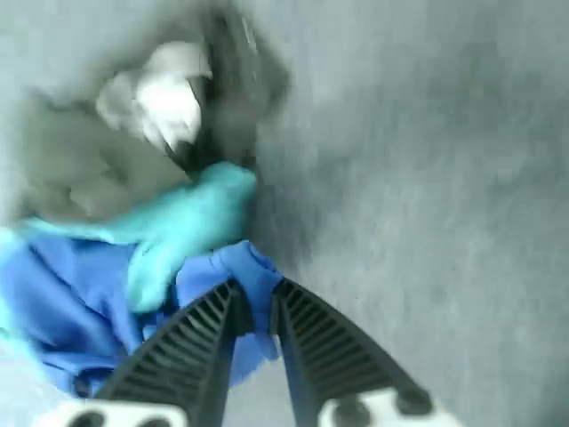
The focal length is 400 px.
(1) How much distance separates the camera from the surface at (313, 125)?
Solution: Roughly 27.9 cm.
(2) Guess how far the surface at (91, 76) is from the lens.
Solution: Roughly 33.1 cm.
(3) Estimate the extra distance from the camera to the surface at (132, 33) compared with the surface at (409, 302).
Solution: Roughly 5.5 cm.
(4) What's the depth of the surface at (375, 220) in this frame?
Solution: Roughly 26.9 cm.
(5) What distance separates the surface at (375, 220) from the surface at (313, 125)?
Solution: Roughly 7.8 cm.
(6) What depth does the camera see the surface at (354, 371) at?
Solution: Roughly 8.8 cm.
